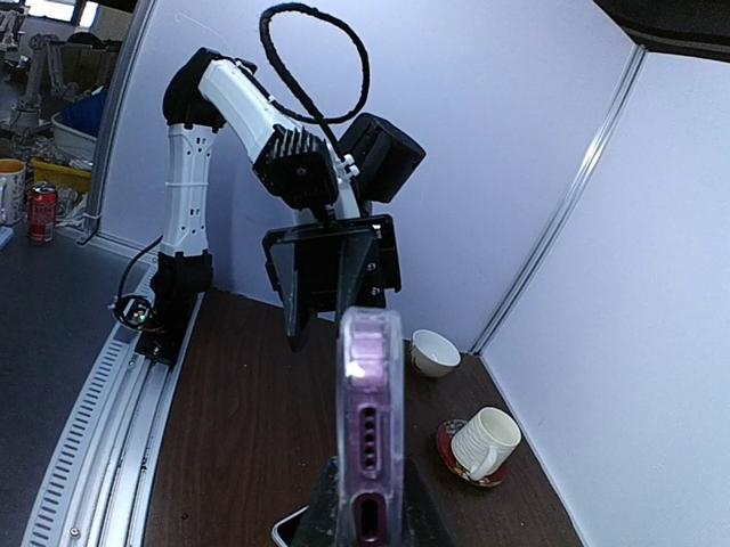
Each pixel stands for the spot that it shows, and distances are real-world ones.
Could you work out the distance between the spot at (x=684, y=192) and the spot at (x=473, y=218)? 47.9 cm
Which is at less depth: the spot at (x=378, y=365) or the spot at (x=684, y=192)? the spot at (x=378, y=365)
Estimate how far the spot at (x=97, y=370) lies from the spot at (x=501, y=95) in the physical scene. 88.0 cm
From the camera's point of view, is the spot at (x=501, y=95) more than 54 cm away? yes
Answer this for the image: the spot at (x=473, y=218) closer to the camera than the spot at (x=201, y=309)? no
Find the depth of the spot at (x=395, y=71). 66.5 cm
